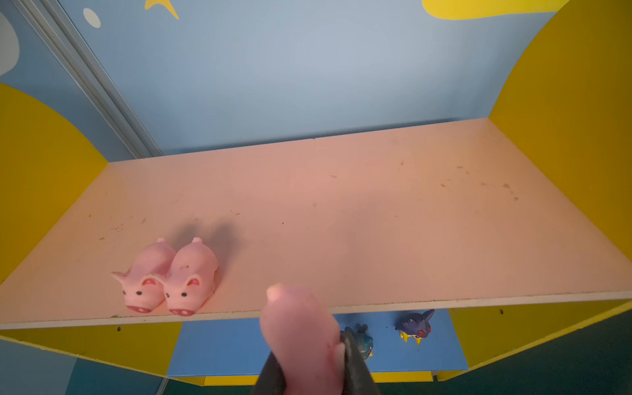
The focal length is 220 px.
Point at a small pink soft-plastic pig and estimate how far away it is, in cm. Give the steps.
Location: (187, 281)
Endpoints: (172, 261), (207, 298)
Size in pixels = sqrt((207 - 172)^2 + (298 - 261)^2) = 51 px
Real size: about 3.5 cm
Depth = focal length * real size / size in pixels = 220 * 3.5 / 51 = 15.1 cm
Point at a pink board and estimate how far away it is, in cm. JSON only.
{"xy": [420, 217], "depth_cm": 18.3}
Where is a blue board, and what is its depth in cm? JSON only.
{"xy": [220, 347], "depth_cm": 38.1}
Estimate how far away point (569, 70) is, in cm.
17.1
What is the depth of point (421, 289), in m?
0.148
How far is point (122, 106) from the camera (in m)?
0.384
